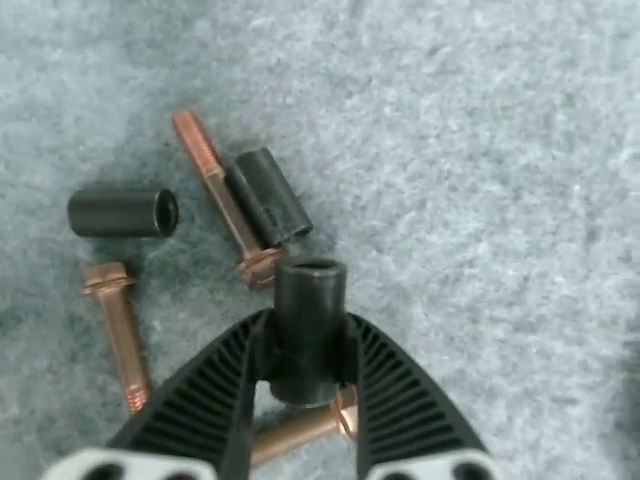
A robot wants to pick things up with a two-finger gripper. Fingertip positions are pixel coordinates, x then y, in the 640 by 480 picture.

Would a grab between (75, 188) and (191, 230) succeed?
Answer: Yes

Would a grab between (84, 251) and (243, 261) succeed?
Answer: No

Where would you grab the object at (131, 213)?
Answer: [[42, 233], [221, 204]]

